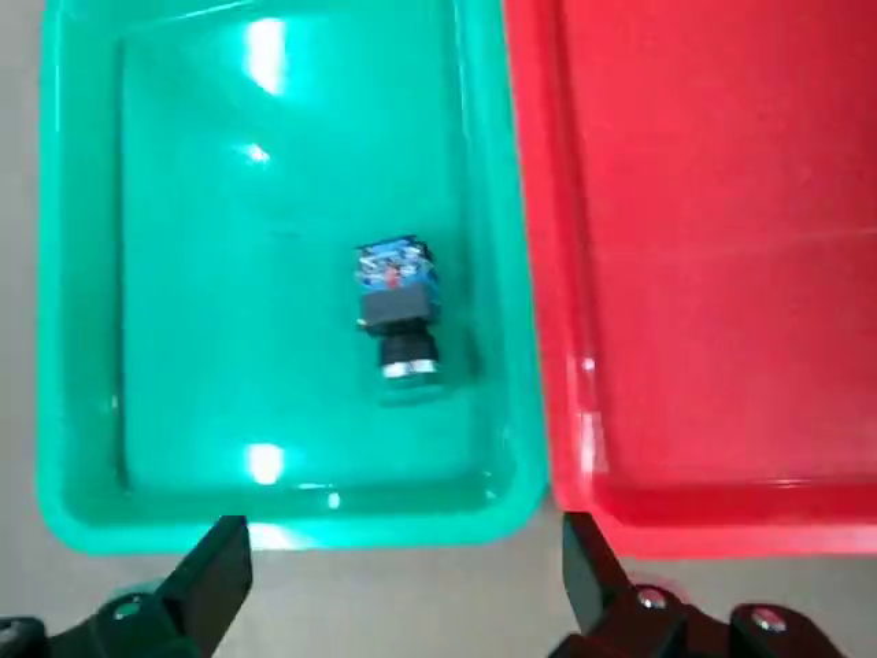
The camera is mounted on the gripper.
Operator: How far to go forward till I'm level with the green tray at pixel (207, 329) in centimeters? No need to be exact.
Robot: about 15 cm
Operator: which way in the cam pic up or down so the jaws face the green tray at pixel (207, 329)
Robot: up
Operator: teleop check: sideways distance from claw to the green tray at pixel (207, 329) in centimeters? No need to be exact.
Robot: left 12 cm
